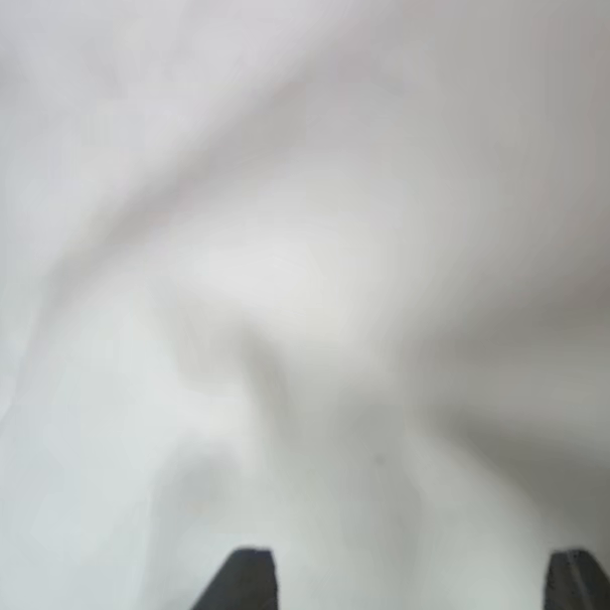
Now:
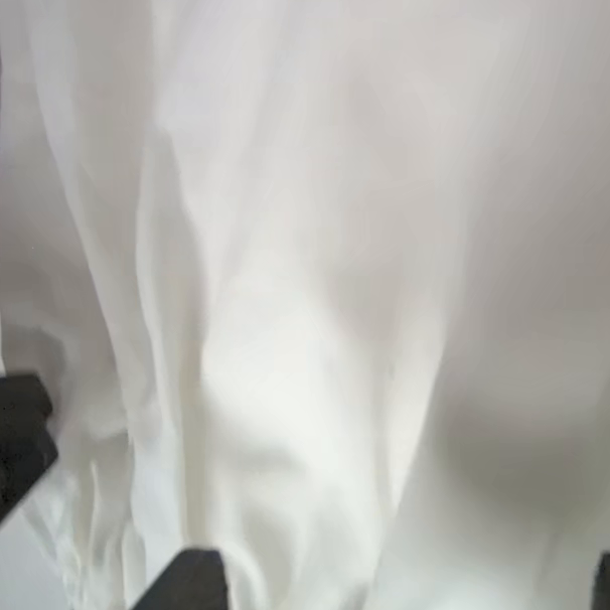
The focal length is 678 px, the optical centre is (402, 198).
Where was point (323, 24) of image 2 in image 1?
out of view
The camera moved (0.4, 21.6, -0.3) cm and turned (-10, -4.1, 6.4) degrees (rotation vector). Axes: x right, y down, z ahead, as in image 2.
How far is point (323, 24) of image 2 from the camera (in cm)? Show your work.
Match in image 1: out of view, so can't triangulate
Estimated depth ≈ 13.9 cm
